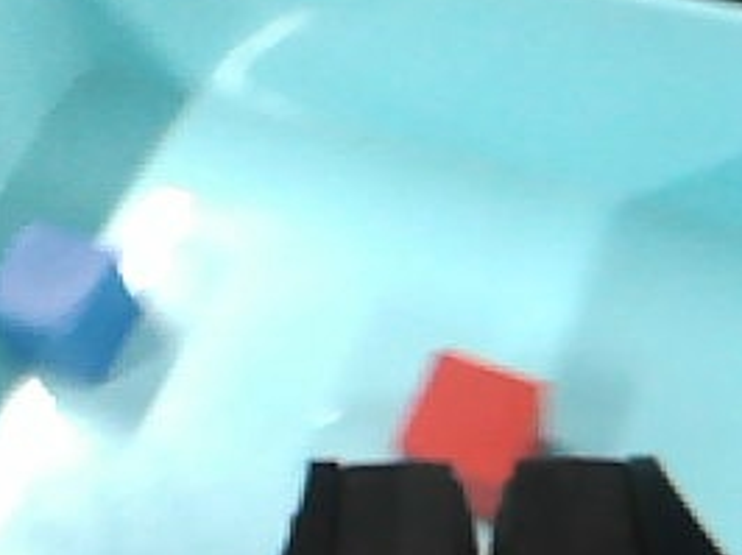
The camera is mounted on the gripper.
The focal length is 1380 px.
Of the small blue cube at column 62, row 308 and the turquoise tub at column 358, row 154, nearest the camera position is the small blue cube.
In reality, the small blue cube at column 62, row 308 is 4.7 cm wide.
